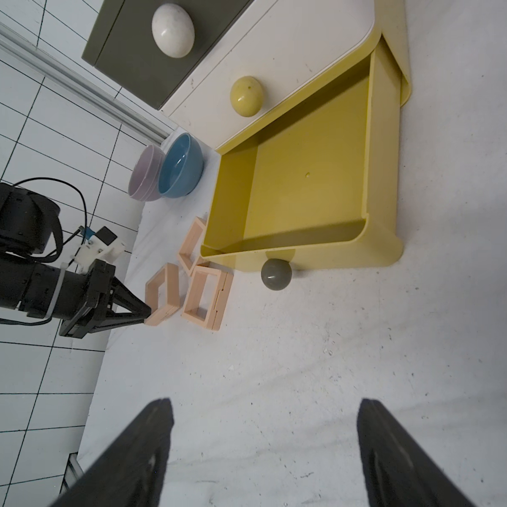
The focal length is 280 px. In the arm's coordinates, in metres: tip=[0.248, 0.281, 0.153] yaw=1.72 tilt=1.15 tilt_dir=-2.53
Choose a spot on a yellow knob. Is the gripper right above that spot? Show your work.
Yellow knob: pixel (248, 90)
Where the gripper would land: (419, 417)
Error right in the picture: about -0.038 m
Error up in the picture: about 0.219 m
Picture right, in the arm's axes = (cos(yaw), sin(yaw)) = (cos(1.72), sin(1.72)) = (-0.149, 0.989)
Picture up, in the arm's axes = (-sin(yaw), cos(yaw)) = (-0.989, -0.149)
Move = error right * picture right + error up * picture up = -0.038 * (-0.149, 0.989) + 0.219 * (-0.989, -0.149) = (-0.211, -0.070) m
Target = tip + move = (0.248, 0.281) + (-0.211, -0.070) = (0.037, 0.211) m
Length of the move = sqrt((-0.211)^2 + (-0.070)^2) = 0.222 m
Lined up (within 0.02 m)? 0.222 >= 0.02, so no
